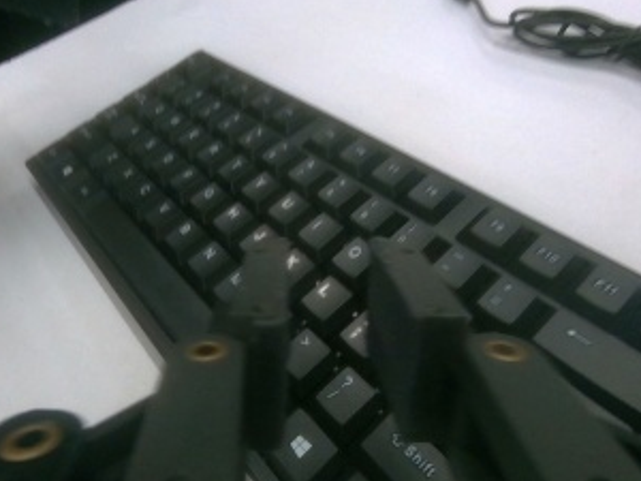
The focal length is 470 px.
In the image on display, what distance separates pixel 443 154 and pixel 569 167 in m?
0.053

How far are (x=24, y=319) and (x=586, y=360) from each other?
21.6 cm

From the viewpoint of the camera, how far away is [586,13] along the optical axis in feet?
0.849

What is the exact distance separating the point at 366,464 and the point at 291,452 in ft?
0.069

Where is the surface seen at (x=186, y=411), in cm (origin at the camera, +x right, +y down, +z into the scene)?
(-1.7, 2.1, 5.6)

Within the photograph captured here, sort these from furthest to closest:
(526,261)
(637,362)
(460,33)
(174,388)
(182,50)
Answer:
(182,50)
(460,33)
(526,261)
(637,362)
(174,388)

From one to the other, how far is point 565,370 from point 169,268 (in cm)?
13.9

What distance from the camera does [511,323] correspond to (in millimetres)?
143

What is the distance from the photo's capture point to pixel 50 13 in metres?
0.190

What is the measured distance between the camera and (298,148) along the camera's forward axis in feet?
0.699

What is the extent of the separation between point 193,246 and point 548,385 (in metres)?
0.148

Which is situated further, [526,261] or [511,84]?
[511,84]

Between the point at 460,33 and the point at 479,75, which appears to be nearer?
the point at 479,75

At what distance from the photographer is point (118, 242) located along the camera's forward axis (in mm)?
195

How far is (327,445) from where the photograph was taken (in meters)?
0.130

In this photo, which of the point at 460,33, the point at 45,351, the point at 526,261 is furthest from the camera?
the point at 460,33

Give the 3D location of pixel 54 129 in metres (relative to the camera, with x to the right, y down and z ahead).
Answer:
(-0.175, -0.073, 0.293)

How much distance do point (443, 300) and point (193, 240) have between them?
0.130m

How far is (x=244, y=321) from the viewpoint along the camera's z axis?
75mm

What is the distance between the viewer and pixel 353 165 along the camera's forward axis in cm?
19.6

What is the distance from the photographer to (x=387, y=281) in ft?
0.288

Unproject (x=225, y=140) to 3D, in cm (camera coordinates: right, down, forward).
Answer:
(-4.7, -5.0, 22.7)

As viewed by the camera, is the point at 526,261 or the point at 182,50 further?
the point at 182,50
